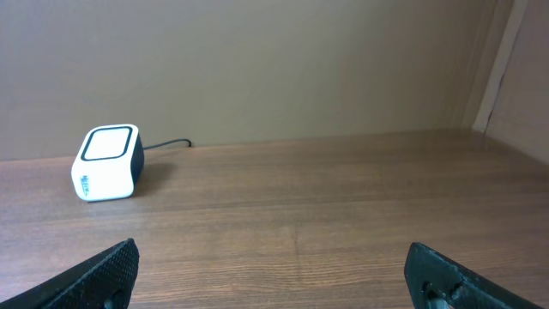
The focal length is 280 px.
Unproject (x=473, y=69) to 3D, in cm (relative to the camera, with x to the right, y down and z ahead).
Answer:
(43.6, -18.1, 59.8)

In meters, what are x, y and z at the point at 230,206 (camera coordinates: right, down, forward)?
(-0.063, 0.080, 0.420)

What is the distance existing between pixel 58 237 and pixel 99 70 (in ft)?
1.070

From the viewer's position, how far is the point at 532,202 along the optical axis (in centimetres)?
40.3

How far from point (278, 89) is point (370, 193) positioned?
28.4 cm

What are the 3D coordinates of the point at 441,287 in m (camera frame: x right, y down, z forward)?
(0.046, 0.037, 0.075)

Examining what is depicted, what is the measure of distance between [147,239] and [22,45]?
455mm

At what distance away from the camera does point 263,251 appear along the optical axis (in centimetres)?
33.6

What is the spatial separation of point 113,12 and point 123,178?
306 millimetres

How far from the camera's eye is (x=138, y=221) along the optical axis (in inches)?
15.64

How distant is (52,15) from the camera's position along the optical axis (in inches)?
19.35

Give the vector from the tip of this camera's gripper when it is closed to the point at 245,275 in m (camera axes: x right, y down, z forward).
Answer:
(-0.029, 0.100, 0.210)

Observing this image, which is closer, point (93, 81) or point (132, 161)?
point (132, 161)

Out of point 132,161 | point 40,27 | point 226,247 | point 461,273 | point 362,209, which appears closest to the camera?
point 461,273

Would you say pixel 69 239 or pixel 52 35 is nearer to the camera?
pixel 69 239

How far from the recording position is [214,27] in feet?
1.713

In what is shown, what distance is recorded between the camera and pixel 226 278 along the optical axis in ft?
0.992

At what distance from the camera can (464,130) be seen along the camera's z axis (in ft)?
2.136

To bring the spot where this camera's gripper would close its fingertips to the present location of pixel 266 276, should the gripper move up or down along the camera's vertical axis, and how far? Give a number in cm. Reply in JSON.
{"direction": "down", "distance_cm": 10.0}

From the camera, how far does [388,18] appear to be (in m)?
0.539

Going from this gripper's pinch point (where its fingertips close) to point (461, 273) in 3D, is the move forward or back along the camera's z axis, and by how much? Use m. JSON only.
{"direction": "back", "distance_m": 0.025}

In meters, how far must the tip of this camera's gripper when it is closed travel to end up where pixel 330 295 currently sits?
0.222

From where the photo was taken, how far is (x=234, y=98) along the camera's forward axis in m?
0.586

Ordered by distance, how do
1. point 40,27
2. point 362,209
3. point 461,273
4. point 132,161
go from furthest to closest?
1. point 40,27
2. point 132,161
3. point 362,209
4. point 461,273

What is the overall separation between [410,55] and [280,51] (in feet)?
0.887

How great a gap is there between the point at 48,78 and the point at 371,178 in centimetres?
64.1
